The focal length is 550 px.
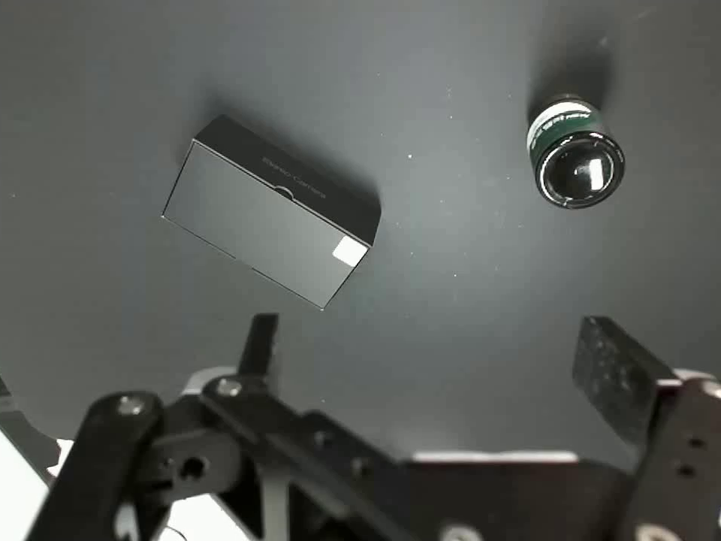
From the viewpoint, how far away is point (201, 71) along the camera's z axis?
55.1 cm

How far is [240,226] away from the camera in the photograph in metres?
0.559

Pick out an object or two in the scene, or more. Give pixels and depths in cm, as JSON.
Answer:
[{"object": "flat black rectangular box", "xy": [266, 218], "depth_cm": 54.9}]

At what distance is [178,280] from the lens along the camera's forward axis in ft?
2.324

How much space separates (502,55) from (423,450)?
0.553 m

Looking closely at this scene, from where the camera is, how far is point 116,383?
2.777 ft

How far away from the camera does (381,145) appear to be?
1.857 feet

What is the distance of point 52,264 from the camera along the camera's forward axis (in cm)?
72.5

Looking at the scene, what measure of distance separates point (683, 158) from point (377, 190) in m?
0.289

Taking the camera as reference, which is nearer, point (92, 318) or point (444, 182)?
point (444, 182)

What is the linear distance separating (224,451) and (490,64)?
18.86 inches

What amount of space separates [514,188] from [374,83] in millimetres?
177

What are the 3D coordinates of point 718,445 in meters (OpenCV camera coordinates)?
(0.059, 0.029, 0.095)

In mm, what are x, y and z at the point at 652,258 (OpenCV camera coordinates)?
(302, -12, 592)

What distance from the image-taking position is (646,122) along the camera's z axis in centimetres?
51.9

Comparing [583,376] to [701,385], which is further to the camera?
[583,376]

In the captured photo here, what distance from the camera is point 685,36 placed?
0.477 meters

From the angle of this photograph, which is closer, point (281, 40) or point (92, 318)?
point (281, 40)
